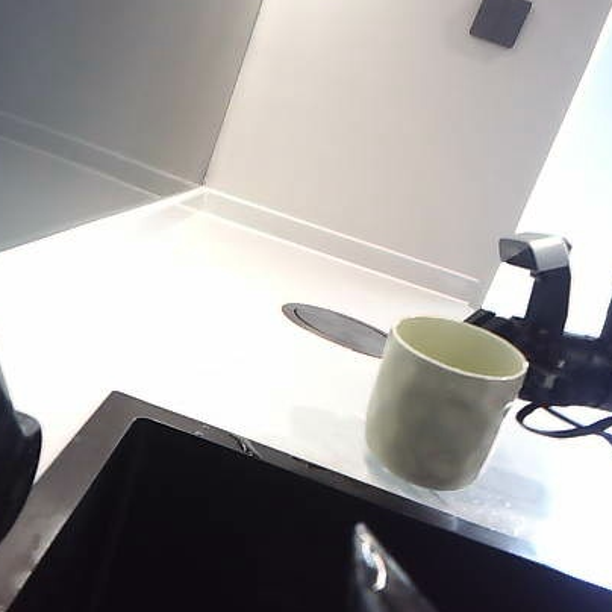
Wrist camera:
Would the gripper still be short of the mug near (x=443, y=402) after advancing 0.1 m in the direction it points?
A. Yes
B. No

A. Yes

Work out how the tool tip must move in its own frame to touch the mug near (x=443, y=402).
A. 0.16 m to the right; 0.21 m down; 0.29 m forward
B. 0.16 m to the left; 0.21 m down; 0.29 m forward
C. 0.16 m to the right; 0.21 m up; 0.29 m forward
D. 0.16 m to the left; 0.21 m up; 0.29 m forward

A. 0.16 m to the right; 0.21 m down; 0.29 m forward

